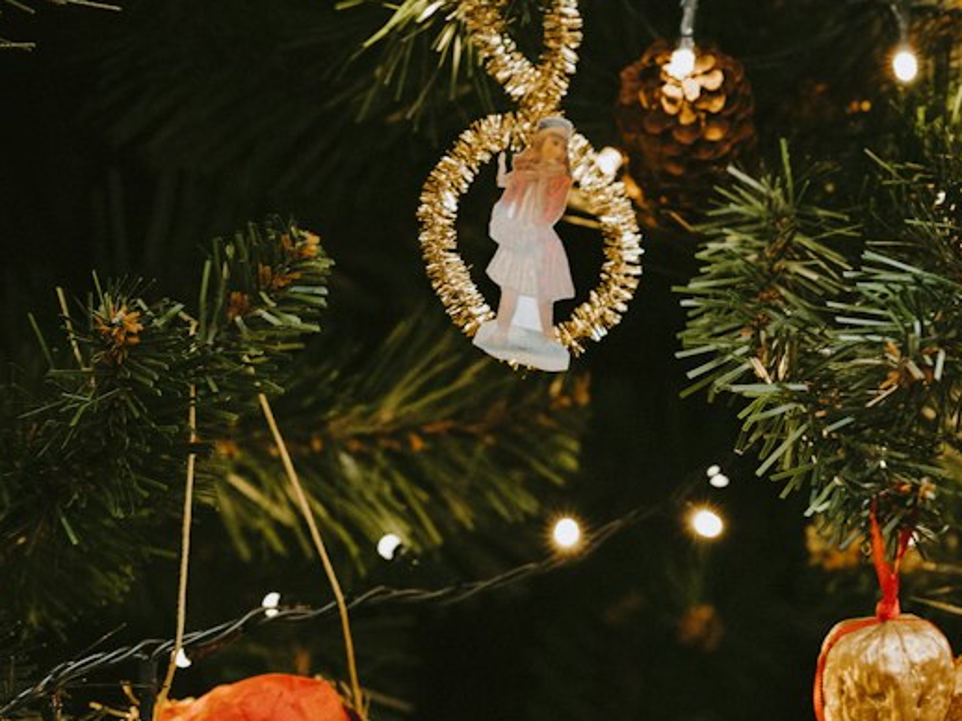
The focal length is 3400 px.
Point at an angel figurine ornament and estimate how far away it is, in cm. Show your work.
Pixel: (530, 251)
Edges: (522, 365), (545, 117)
Size in the image = √((545 − 522)² + (365 − 117)²) = 249 px
Real size ≈ 7.4 cm
Distance = focal length × real size ÷ size in the image = 3400 × 7.4 ÷ 249 = 101.0 cm
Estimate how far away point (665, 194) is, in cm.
104.9
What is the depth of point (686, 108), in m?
1.037
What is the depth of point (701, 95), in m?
1.037
